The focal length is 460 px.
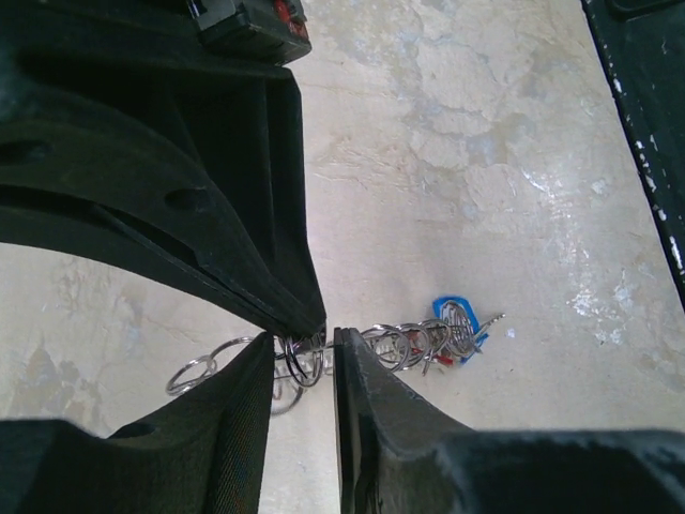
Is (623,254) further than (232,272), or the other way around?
(623,254)

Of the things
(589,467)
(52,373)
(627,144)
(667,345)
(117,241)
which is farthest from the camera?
(52,373)

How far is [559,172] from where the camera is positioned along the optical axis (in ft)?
0.974

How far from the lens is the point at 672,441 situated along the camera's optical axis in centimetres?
3.4

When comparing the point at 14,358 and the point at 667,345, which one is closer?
the point at 667,345

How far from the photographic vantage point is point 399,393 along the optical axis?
9.4cm

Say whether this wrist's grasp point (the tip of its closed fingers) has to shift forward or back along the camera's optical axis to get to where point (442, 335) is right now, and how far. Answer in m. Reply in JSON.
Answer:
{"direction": "forward", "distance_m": 0.131}

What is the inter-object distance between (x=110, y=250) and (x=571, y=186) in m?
0.280

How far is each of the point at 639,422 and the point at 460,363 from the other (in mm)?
101

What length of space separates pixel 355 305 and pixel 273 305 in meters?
0.178

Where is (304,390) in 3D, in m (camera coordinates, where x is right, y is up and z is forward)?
(-0.024, -0.084, 0.290)

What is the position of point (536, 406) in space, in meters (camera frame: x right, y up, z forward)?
(0.114, -0.087, 0.269)

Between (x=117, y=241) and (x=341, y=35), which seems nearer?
(x=117, y=241)

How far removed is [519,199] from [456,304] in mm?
80

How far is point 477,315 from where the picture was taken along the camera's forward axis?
11.29 inches

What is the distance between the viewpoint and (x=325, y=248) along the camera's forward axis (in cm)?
31.6

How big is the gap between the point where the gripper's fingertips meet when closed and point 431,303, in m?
0.161

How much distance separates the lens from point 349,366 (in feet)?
0.374

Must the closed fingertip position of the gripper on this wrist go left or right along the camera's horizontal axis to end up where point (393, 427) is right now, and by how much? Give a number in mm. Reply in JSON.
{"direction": "right", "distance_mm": 19}

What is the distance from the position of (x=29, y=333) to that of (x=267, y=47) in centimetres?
34.8

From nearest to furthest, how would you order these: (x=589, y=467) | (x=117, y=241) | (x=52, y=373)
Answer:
(x=589, y=467), (x=117, y=241), (x=52, y=373)

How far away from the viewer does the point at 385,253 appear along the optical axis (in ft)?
1.007

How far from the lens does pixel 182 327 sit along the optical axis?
324mm

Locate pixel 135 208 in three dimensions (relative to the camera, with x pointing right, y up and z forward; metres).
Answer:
(-0.038, 0.009, 0.083)

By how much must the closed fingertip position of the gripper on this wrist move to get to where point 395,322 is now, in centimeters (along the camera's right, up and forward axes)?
(4.4, -1.7, 14.8)

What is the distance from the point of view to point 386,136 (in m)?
0.326

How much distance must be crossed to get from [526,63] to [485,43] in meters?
0.032
